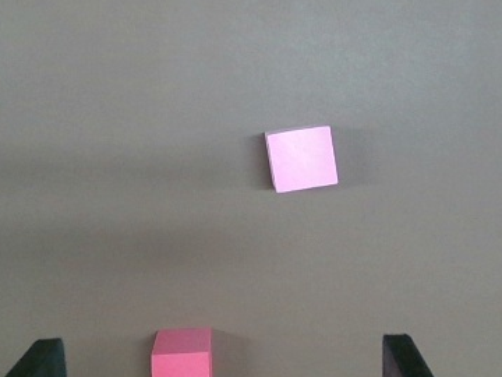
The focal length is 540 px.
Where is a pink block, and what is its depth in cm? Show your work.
Pixel: (181, 351)
Endpoints: (152, 368), (211, 368)
Size in pixels = 211 − 152 = 59 px
Real size ≈ 6.0 cm
Depth = focal length × real size ÷ size in pixels = 540 × 6.0 ÷ 59 = 54.9 cm
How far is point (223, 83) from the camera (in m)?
0.587
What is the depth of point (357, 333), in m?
0.613
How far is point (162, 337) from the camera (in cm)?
59.1
